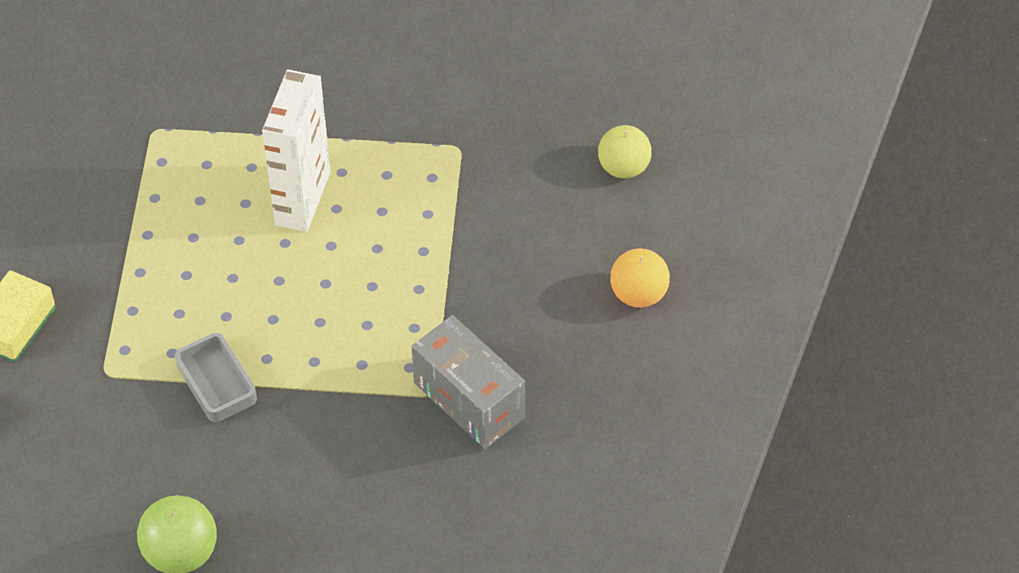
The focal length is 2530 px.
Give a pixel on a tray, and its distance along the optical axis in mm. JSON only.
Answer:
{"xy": [216, 377], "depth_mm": 2819}

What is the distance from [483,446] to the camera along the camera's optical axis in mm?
2763

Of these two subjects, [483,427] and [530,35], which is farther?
[530,35]

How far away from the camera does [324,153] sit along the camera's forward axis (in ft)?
9.64

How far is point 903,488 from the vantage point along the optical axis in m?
3.70

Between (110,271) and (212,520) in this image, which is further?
(110,271)

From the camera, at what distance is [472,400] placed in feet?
8.90

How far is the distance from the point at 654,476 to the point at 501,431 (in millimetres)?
174

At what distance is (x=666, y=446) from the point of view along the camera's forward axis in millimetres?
2771

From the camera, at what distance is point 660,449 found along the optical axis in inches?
109.01

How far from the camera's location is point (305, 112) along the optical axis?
2.81 metres

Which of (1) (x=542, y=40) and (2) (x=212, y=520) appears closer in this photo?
(2) (x=212, y=520)

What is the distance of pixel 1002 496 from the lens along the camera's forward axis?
3.69 metres

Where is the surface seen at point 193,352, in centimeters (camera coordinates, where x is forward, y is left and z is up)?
(283.2, 35.3, -7.3)

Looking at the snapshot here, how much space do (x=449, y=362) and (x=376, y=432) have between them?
120 mm

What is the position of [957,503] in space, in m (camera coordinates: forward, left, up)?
(3.686, -0.652, -0.316)

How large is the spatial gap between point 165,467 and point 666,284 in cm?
59.4

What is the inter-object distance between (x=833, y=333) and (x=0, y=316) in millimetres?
1480
